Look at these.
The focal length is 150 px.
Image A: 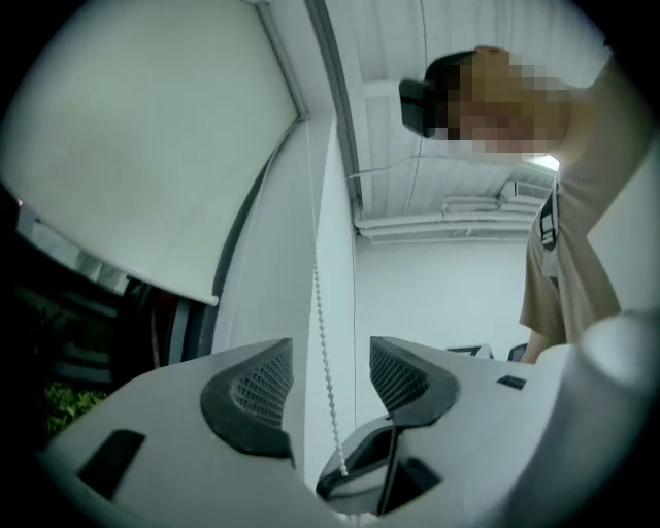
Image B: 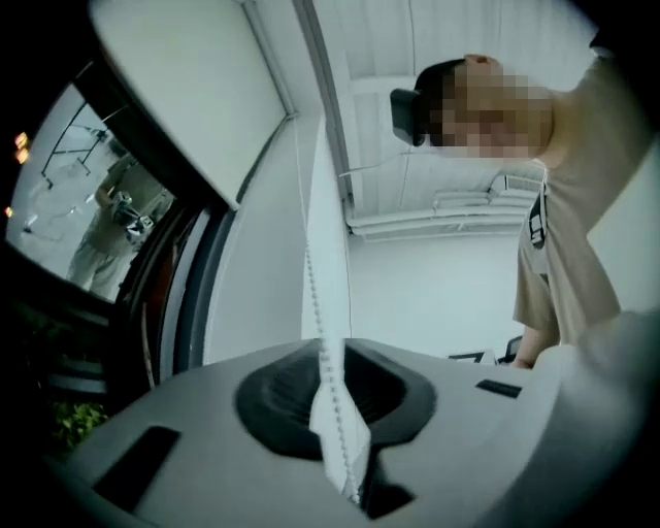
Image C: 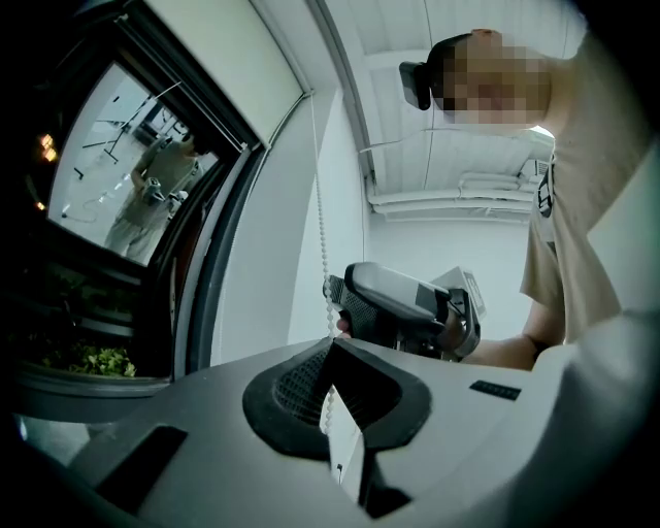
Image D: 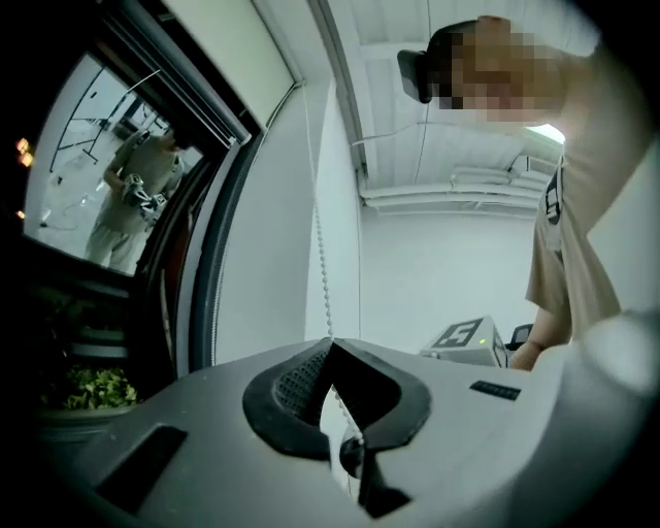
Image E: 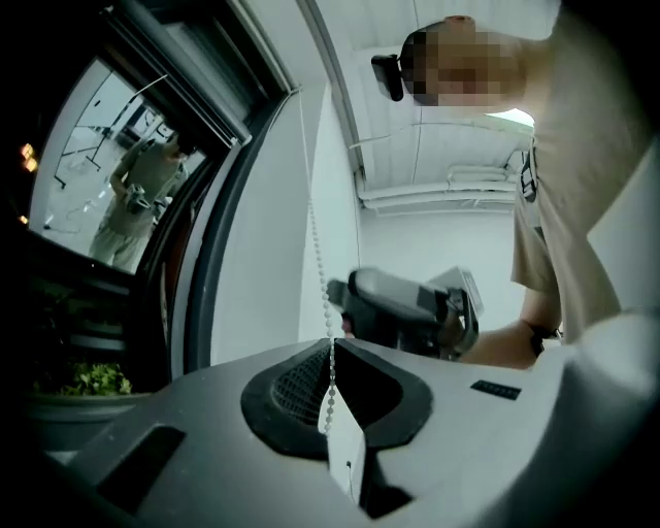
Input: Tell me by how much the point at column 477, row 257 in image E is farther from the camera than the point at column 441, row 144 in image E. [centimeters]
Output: 33 cm.
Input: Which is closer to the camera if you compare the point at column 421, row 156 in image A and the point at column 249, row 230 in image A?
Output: The point at column 249, row 230 in image A.
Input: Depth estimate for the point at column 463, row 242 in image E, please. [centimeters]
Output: 166 cm.
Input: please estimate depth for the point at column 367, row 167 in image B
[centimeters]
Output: 136 cm.
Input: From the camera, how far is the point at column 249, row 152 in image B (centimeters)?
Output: 45 cm.
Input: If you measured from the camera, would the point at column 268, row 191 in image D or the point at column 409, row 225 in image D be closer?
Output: The point at column 268, row 191 in image D.
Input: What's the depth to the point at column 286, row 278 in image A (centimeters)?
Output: 30 cm.
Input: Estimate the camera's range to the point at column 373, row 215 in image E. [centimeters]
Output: 209 cm.
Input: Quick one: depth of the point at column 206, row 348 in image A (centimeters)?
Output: 26 cm.
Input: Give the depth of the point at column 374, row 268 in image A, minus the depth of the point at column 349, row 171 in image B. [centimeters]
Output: 63 cm.
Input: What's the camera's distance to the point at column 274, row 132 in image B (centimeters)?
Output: 63 cm.
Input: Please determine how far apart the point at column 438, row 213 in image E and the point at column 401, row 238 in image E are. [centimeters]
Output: 69 cm.
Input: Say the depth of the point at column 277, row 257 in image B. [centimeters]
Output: 31 cm.
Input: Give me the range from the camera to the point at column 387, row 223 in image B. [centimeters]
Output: 179 cm.
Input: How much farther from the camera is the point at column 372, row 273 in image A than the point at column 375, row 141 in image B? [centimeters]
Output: 72 cm.
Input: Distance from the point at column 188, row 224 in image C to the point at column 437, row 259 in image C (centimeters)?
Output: 219 cm.
